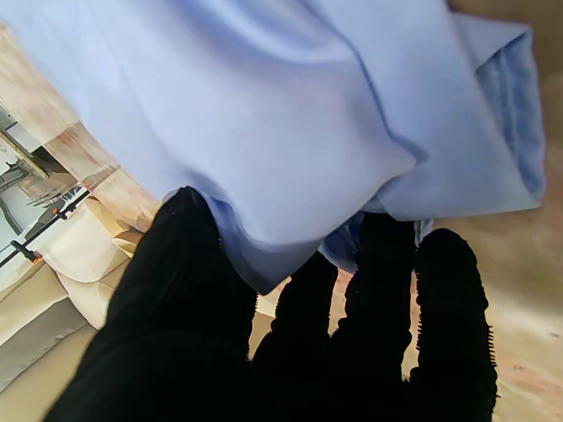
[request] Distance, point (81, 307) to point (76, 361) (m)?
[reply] 0.133 metres.
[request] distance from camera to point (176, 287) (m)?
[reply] 0.065 metres.
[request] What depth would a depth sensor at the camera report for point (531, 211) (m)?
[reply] 0.115 metres.
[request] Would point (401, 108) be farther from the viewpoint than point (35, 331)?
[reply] No.
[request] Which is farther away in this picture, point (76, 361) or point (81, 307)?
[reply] Point (81, 307).
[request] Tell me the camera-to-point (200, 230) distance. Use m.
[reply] 0.075 metres.
